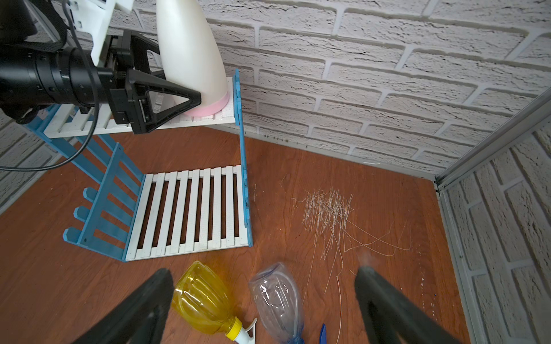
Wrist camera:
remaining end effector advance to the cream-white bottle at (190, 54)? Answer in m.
about 0.209 m
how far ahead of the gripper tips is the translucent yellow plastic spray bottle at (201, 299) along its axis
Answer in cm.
about 14.9 cm
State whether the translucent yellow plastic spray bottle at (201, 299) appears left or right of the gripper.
left
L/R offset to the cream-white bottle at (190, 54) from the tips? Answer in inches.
3.7 in to the left
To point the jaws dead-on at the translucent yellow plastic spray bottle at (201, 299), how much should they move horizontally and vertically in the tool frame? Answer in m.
0.116 m to the left, 0.262 m down
